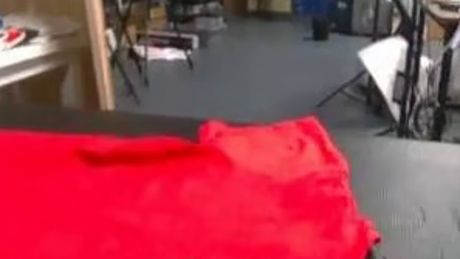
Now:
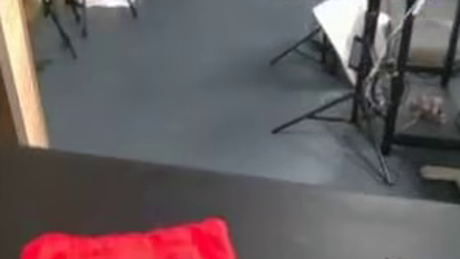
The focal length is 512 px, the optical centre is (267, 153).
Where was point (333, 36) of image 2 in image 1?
[377, 76]
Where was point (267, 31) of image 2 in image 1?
[314, 78]
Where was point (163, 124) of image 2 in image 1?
hidden
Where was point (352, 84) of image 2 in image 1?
[396, 119]
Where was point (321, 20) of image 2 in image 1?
[365, 62]
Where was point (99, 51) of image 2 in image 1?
[160, 98]
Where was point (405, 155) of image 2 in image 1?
hidden
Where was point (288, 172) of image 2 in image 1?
hidden
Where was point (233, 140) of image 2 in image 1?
hidden
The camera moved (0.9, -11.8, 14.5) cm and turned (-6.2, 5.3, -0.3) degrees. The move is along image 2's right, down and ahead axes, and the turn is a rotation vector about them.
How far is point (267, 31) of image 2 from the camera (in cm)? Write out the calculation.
Same point in image 1: (314, 78)
Lens distortion: small
Corrected for the turn = (314, 78) rotated by (6.2, -5.3, 0.3) degrees = (268, 21)
Disparity in y = 21 - 31 = -10 px
Pixels from centre = 21 - 153 = -132 px
Depth = (focal length * move down - pixels from centre * move ahead) / disparity = (512 * (-11.8) - (-132) * 14.5) / (-10) = (-6041.6 - (-1914)) / (-10) = -4127.6 / (-10) = 412.8 cm
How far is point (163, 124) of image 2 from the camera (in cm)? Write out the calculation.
Same point in image 1: hidden, so can't triangulate
Depth ~ 248.2 cm
